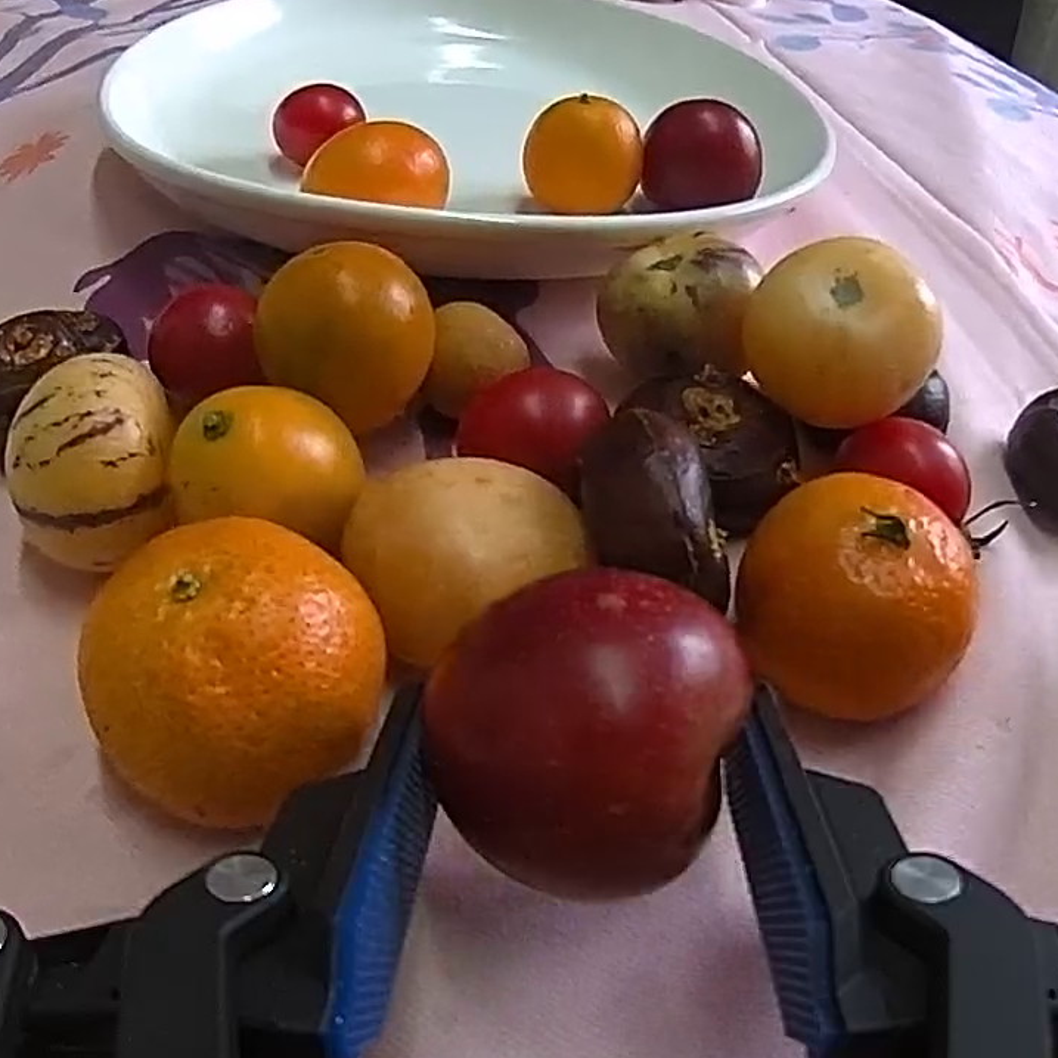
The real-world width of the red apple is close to 4 cm.
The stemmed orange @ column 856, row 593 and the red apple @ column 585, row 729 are 6 cm apart.
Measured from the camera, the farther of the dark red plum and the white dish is the white dish.
